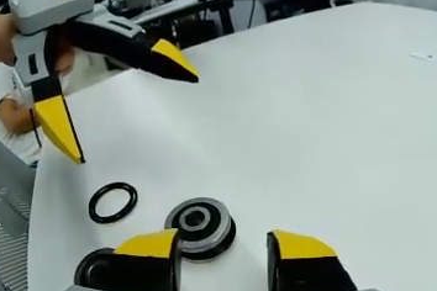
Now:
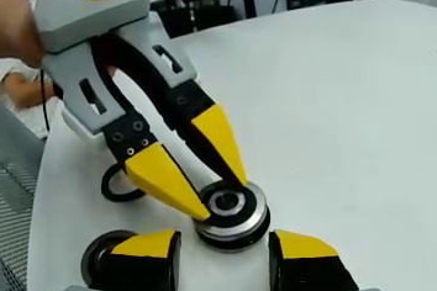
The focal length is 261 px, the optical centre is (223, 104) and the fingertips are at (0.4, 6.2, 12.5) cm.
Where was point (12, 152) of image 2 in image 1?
[4, 178]
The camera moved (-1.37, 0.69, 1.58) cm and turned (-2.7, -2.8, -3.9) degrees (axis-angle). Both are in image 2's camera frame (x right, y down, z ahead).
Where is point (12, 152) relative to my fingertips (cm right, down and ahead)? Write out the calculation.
Match in image 1: (4, 178)
Lens distortion: too large to triangulate
Estimated depth ≈ 21.4 cm
Right of the camera ≈ -23.1 cm
Down from the camera ≈ 5.3 cm
From the fingertips = (right, down, depth) - fingertips = (-23.1, 5.3, 21.4) - (0.4, 6.2, 12.5) = (-23.5, -0.9, 8.9) cm
Between the fingers? no
